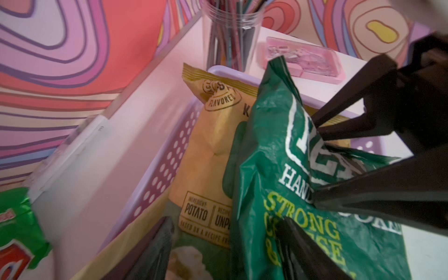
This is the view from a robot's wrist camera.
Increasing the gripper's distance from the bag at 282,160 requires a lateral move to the left.
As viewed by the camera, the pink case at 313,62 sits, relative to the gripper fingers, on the right.
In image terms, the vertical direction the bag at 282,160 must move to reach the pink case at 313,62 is up.
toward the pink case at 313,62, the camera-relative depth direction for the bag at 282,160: farther
